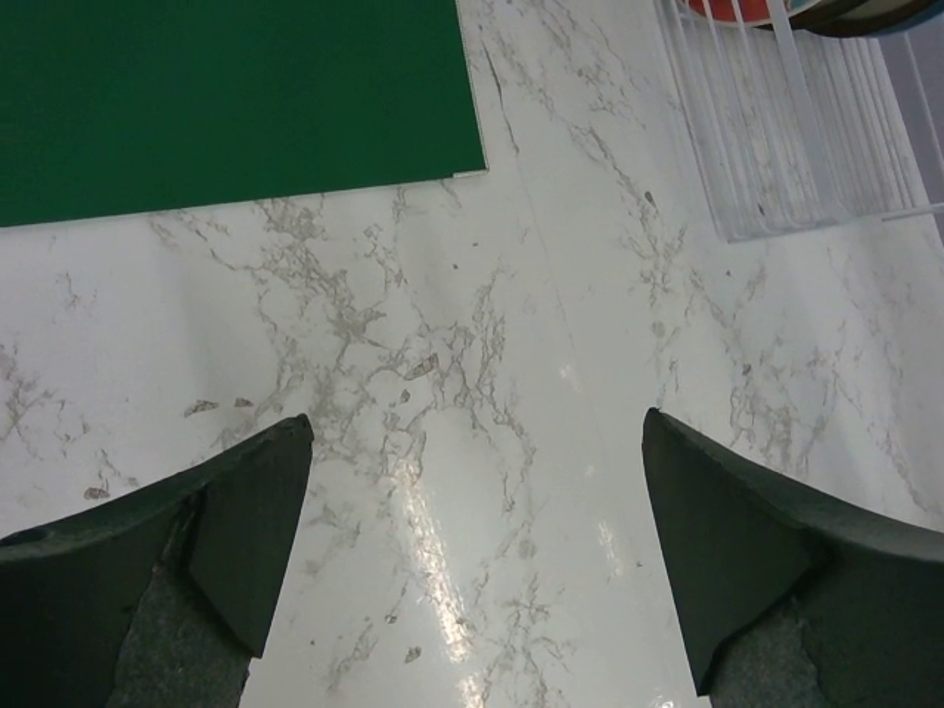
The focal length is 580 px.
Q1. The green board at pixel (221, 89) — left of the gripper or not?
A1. yes

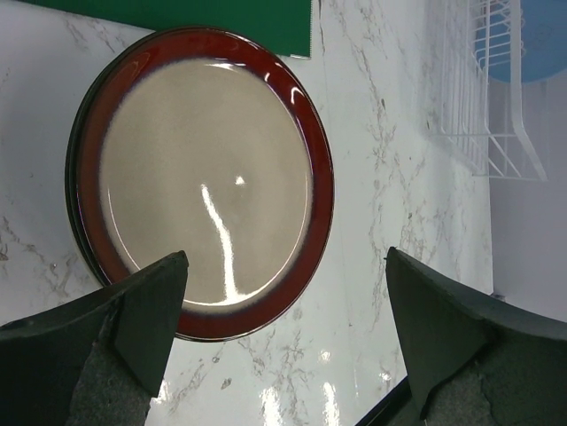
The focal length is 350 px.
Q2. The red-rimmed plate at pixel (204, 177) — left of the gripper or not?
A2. yes

